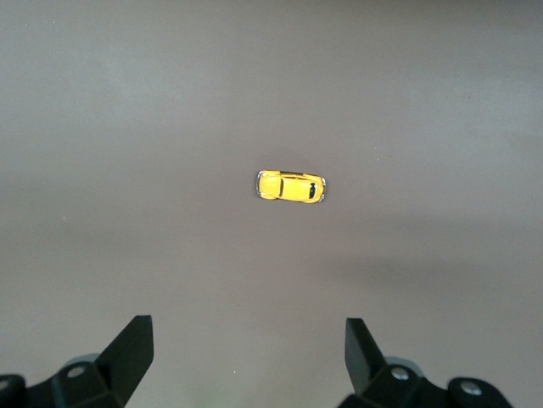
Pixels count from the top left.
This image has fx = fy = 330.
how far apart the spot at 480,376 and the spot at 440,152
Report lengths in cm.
43.1 centimeters
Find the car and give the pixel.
289,184
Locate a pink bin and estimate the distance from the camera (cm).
pink bin not found
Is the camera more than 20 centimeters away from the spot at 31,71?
yes
